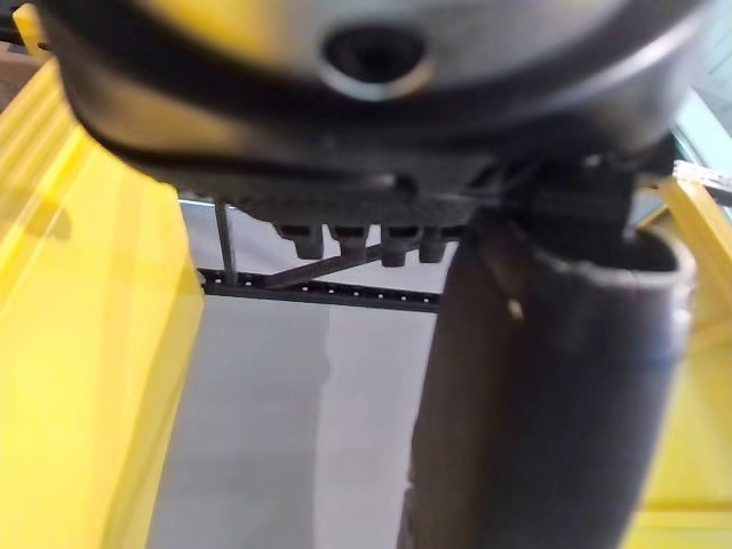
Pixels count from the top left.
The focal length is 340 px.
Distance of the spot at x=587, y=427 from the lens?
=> 46 mm
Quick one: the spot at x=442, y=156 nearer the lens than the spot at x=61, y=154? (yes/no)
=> yes
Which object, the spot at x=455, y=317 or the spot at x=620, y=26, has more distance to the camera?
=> the spot at x=455, y=317
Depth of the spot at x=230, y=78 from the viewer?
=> 45 mm
